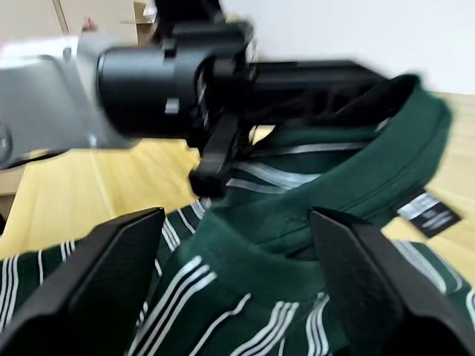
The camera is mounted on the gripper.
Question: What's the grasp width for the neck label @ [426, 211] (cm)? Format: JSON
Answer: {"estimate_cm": 1.8}

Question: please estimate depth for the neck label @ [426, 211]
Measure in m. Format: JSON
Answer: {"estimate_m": 0.093}

